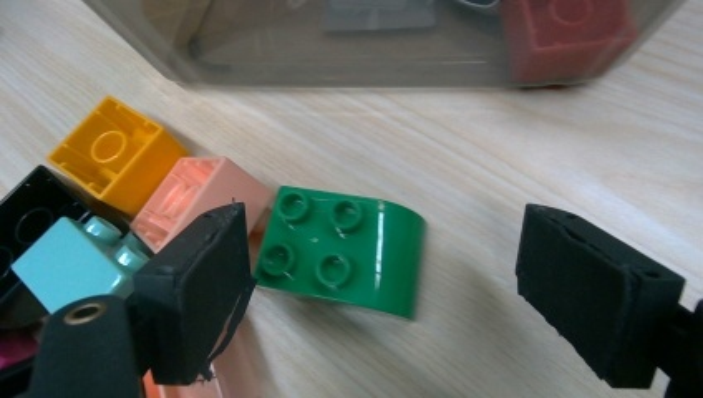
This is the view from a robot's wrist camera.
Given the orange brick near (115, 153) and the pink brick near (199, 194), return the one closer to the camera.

the pink brick

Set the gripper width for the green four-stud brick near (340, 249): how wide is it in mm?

31 millimetres

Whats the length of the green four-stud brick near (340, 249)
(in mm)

50 millimetres

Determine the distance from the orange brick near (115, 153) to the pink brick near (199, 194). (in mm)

59 millimetres

